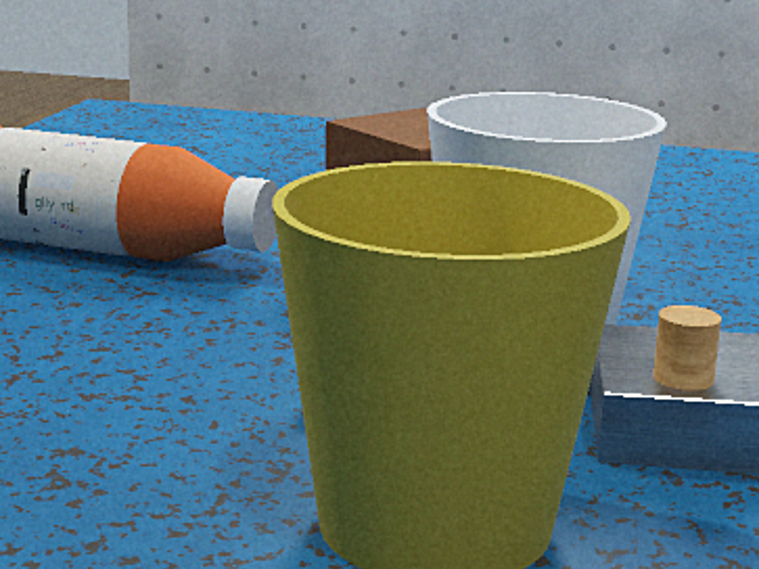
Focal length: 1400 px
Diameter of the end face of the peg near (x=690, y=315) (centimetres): 1.9
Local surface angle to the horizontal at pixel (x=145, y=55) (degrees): 90
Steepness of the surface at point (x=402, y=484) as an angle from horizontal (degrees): 81
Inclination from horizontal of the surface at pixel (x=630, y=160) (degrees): 81
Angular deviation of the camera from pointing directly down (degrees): 71
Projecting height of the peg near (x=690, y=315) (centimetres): 2.1
